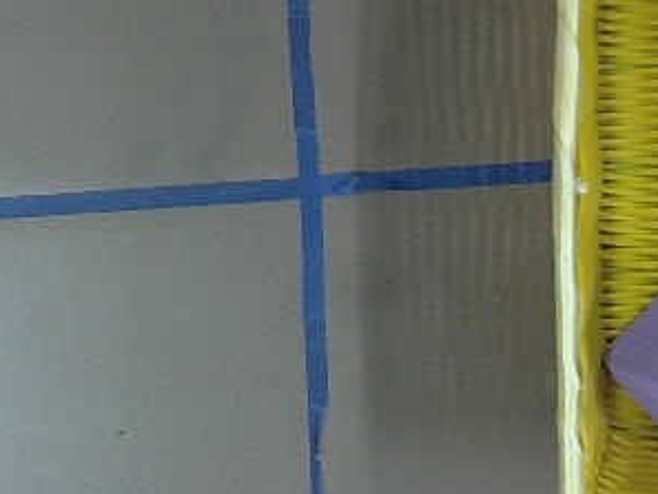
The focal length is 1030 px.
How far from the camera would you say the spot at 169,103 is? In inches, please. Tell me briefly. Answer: The camera is separated from the spot at 169,103 by 17.9 inches.
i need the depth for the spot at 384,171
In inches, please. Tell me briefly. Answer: The range from the camera to the spot at 384,171 is 18.5 inches.
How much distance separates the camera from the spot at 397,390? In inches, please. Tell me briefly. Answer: In camera coordinates, the spot at 397,390 has a depth of 19.0 inches.
